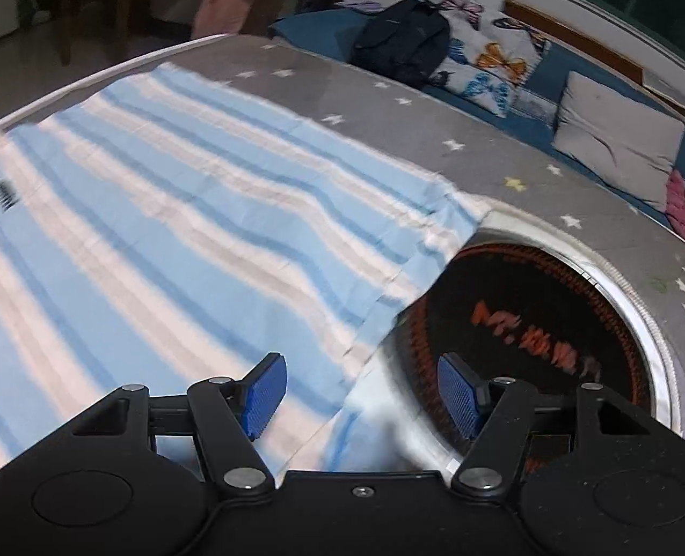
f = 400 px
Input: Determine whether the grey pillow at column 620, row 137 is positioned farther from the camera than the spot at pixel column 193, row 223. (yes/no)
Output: yes
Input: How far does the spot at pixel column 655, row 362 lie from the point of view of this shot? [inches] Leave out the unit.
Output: 10.4
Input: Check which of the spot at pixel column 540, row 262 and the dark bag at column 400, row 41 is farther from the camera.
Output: dark bag at column 400, row 41
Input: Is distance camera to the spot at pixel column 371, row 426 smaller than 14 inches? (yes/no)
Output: yes
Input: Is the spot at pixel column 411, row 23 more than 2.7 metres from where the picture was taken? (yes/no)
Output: no
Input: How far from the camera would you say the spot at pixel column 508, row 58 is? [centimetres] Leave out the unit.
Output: 137.8
